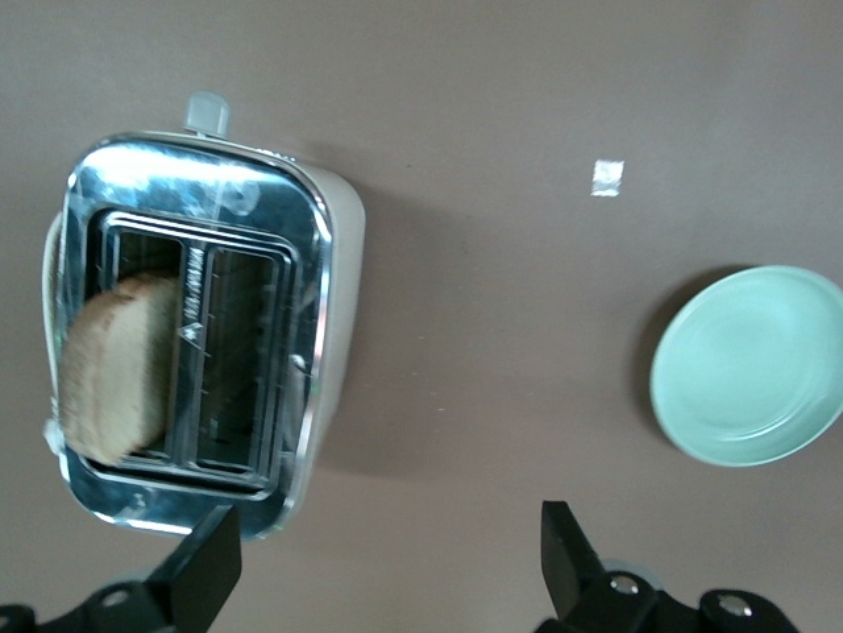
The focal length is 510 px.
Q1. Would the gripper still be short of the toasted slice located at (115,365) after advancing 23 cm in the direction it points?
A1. No

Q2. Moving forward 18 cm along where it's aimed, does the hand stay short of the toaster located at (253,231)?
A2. No

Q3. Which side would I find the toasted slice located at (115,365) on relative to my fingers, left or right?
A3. Left

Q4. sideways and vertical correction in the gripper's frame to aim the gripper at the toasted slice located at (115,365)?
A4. 15.5 cm left, 3.0 cm up

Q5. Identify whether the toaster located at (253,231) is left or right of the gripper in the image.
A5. Left

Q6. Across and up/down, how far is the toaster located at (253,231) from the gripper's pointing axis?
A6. 8.4 cm left, 10.1 cm up

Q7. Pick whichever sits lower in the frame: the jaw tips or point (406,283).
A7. The jaw tips

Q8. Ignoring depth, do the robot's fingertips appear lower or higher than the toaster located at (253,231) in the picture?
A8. Lower

